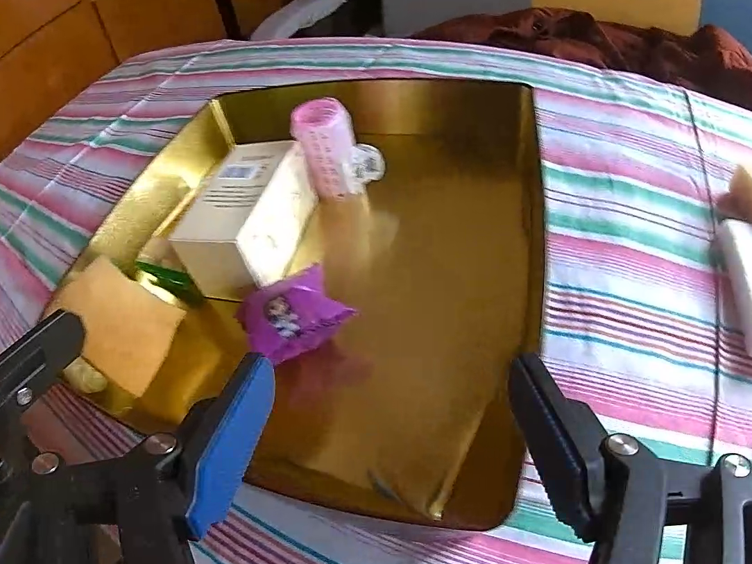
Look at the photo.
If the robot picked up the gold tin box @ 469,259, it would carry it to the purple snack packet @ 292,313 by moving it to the left in the frame.
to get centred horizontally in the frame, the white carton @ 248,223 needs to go right.
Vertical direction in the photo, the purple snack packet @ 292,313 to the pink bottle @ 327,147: up.
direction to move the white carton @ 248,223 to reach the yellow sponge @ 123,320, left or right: left
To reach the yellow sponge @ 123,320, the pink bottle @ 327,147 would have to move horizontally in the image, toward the left.
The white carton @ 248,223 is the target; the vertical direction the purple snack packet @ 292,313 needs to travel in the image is up.
